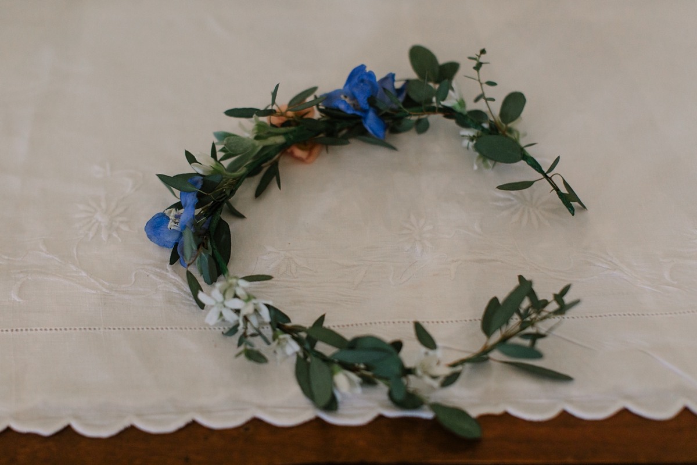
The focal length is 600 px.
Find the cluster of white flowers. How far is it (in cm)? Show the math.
Pixel: (234, 304)
Edge pixels: (198, 292), (270, 317)
Apparent size = √((270 − 198)² + (317 − 292)²) = 76 px
Physical size ≈ 3.5 cm
Distance = focal length × physical size ÷ apparent size = 600 × 3.5 ÷ 76 = 27.6 cm
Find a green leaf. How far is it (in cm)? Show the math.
Pixel: (540, 371)
Edge pixels: (502, 361), (572, 379)
Apparent size = √((572 − 502)² + (379 − 361)²) = 72 px
Physical size ≈ 3.3 cm
Distance = focal length × physical size ÷ apparent size = 600 × 3.3 ÷ 72 = 27.5 cm
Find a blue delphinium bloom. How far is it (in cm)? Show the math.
Pixel: (174, 220)
Edge pixels: (157, 244), (203, 178)
Apparent size = √((203 − 157)² + (244 − 178)²) = 80 px
Physical size ≈ 4.1 cm
Distance = focal length × physical size ÷ apparent size = 600 × 4.1 ÷ 80 = 30.8 cm
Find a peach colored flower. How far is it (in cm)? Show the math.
Pixel: (300, 147)
Edge pixels: (283, 104), (311, 163)
Apparent size = √((311 − 283)² + (163 − 104)²) = 65 px
Physical size ≈ 3.9 cm
Distance = focal length × physical size ÷ apparent size = 600 × 3.9 ÷ 65 = 36.0 cm
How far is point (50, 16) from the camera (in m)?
0.443
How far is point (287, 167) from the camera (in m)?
0.365
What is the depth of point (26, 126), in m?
0.382
